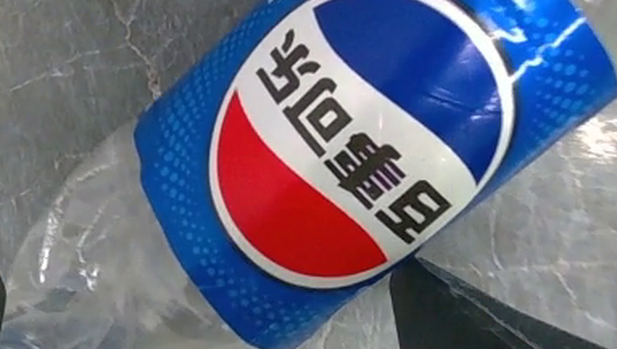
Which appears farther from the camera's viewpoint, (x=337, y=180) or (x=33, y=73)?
(x=33, y=73)

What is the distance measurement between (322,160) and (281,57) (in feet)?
0.061

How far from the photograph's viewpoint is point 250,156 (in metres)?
0.117

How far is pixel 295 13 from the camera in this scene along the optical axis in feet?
0.382

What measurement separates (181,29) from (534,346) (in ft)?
0.363

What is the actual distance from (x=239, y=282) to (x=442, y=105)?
0.148 feet

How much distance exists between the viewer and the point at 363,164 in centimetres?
11.2

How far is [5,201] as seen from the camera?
0.179 metres

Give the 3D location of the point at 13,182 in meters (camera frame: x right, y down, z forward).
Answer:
(-0.079, 0.002, 0.178)

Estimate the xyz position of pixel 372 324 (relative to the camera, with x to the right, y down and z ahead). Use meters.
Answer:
(0.016, 0.038, 0.178)

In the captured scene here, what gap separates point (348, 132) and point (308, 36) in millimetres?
17

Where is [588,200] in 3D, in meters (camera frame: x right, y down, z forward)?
(0.063, 0.006, 0.171)

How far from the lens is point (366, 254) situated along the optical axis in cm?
11.9

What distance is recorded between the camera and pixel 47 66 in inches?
6.80

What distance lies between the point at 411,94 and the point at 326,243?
0.028m

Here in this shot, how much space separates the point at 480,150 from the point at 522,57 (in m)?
0.015

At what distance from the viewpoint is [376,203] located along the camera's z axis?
0.114 m

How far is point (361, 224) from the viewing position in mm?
115

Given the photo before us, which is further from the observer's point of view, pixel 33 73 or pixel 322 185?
pixel 33 73

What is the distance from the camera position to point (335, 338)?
0.590ft

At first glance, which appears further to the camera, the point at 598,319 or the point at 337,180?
the point at 598,319
